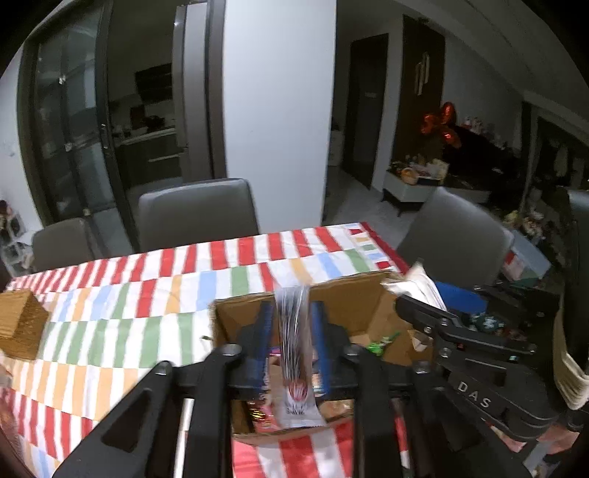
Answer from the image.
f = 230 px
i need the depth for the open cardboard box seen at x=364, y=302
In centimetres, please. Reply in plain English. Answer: I'd say 30.0 cm.
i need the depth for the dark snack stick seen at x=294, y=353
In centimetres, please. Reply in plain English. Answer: I'd say 10.7 cm.
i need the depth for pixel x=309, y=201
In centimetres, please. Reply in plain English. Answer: I'd say 144.1 cm.
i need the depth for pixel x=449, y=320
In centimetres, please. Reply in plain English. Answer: I'd say 10.5 cm.
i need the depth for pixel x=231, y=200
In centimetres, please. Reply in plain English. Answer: I'd say 64.0 cm.
